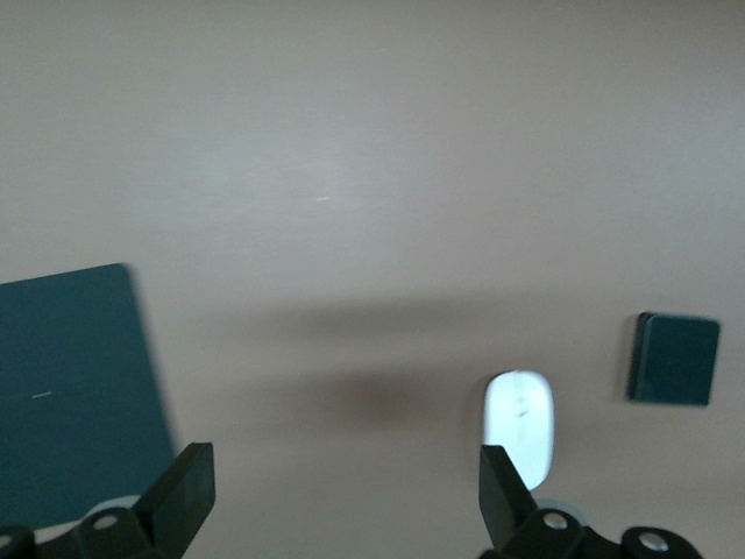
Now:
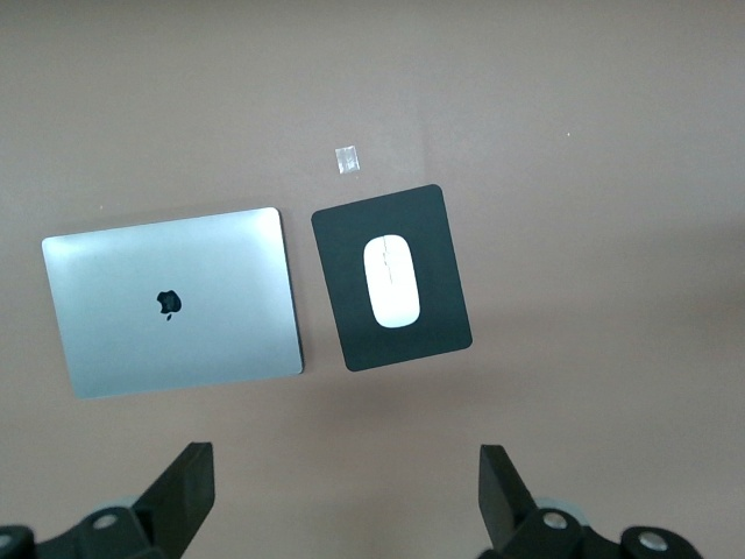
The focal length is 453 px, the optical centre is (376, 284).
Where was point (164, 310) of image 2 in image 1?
out of view
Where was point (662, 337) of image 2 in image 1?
[457, 482]
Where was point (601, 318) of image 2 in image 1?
[375, 459]
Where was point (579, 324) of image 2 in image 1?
[345, 467]
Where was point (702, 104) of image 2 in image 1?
[499, 180]
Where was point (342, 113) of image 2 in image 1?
out of view
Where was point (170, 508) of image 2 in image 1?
on the gripper
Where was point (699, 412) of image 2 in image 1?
out of view
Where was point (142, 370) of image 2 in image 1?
out of view
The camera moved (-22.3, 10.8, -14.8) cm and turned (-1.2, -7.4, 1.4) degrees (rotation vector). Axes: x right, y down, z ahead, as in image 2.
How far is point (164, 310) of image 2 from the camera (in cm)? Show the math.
Same point in image 1: out of view, so can't triangulate
Estimated depth ≈ 56.3 cm
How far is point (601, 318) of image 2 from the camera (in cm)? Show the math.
Same point in image 1: (375, 459)
Lens distortion: small
Corrected for the turn = (375, 459) rotated by (1.2, 7.4, -1.4) degrees = (438, 449)
Disparity in x = 438 - 601 = -163 px
Pixels from centre = 438 - 376 = 62 px
Depth = (focal length × move right - pixels from centre × move ahead) / disparity = (453 × (-22.3) - 62 × (-14.8)) / (-163) = (-10101.9 - (-917.6)) / (-163) = -9184.3 / (-163) = 56.3 cm
